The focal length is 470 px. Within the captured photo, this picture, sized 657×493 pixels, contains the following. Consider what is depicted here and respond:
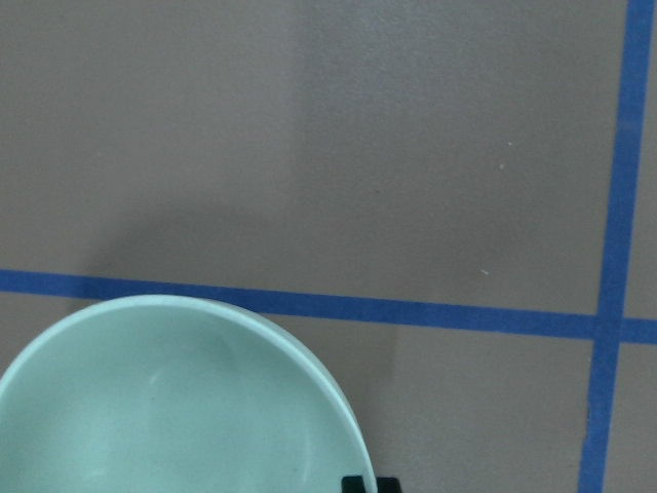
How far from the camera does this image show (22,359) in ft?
0.51

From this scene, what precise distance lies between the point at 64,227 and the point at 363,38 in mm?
149

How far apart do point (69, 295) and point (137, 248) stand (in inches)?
1.49

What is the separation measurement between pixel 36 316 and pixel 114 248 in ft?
0.16

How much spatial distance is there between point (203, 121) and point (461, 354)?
14.3 cm

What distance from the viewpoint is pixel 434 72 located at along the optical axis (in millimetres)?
186

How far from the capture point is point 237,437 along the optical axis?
190 mm

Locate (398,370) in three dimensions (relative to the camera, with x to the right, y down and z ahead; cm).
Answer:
(2.9, 5.2, 19.7)

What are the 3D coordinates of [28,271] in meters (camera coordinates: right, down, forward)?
(-0.132, 0.012, 0.207)

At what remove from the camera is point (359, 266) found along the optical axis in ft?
0.64

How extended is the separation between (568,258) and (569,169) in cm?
3.5

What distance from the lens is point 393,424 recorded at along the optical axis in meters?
0.20

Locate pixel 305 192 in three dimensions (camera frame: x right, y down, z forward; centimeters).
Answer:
(-1.0, -2.1, 19.4)

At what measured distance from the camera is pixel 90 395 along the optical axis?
0.17 m

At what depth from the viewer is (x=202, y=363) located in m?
0.18

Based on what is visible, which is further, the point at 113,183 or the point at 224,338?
the point at 113,183

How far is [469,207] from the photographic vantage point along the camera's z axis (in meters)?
0.19

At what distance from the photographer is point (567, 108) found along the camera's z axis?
18.3 centimetres

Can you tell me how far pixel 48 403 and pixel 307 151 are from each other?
13.3 cm
